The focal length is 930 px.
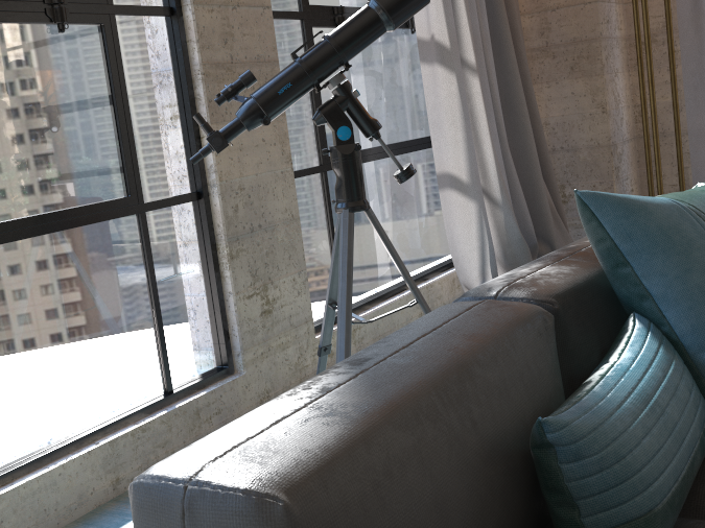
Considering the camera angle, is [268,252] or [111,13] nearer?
[111,13]

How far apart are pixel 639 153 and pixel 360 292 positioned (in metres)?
2.50

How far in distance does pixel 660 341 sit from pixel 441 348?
47 centimetres

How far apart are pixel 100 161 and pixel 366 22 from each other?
35.5 inches

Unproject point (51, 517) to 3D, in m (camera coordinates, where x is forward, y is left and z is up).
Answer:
(2.51, 0.82, -0.69)

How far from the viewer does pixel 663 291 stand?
160 centimetres

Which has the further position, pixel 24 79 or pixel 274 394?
pixel 274 394

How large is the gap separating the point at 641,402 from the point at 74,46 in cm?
202

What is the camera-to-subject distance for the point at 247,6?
10.8ft

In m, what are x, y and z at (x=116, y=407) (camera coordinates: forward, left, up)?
(2.81, 0.72, -0.44)

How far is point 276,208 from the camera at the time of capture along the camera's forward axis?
342 centimetres

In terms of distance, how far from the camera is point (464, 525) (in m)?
1.11

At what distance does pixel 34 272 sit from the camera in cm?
256

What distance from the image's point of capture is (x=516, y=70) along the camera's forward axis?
4.75m

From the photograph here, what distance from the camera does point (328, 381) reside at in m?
1.18

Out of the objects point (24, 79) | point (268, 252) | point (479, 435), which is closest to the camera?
point (479, 435)

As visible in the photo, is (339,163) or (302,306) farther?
(302,306)

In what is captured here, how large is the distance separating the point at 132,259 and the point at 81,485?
705 millimetres

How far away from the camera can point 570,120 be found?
5.35 meters

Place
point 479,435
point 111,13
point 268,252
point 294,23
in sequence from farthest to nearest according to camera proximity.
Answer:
point 294,23 → point 268,252 → point 111,13 → point 479,435

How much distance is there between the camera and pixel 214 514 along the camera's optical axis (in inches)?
34.9

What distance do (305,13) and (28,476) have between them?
84.2 inches

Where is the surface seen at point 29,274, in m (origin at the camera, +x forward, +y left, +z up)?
(2.54, 0.90, -0.03)
